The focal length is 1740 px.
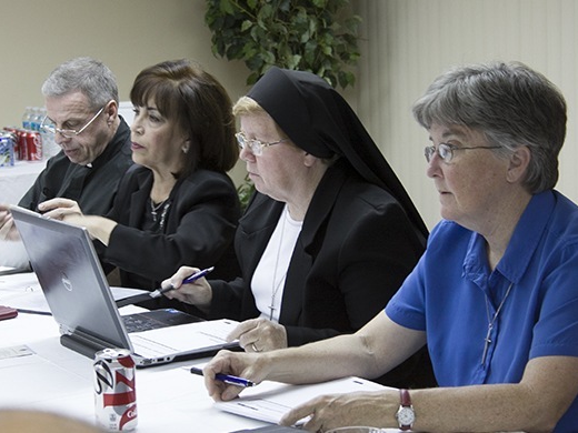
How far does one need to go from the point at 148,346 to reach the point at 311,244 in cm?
68

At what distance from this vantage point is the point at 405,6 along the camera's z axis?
1002cm

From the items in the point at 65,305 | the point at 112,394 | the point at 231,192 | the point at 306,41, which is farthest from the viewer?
the point at 306,41

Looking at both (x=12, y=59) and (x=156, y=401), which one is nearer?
(x=156, y=401)

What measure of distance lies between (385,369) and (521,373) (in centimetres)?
52

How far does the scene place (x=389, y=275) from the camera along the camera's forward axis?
4200 millimetres

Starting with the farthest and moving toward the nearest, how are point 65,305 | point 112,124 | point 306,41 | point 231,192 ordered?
point 306,41
point 112,124
point 231,192
point 65,305

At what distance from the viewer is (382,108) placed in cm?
1052

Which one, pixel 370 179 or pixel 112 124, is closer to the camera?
pixel 370 179

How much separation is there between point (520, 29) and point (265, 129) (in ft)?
14.5

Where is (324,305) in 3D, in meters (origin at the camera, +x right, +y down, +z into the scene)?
(0.09, 0.22, 4.35)

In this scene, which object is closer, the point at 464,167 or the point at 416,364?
the point at 464,167

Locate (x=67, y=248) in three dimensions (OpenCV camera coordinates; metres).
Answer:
(-0.47, 0.07, 3.70)

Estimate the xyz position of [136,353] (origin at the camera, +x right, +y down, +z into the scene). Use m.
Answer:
(-0.33, 0.30, 3.77)

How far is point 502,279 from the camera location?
3.29 m

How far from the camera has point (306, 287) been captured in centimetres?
433

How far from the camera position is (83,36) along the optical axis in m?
10.6

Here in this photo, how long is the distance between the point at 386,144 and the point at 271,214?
571 centimetres

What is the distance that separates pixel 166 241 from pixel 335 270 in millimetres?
1315

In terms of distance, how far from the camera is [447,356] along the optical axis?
3478 millimetres

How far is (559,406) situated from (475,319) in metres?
0.46

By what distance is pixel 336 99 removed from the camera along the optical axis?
14.7 feet

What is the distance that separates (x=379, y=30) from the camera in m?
10.5
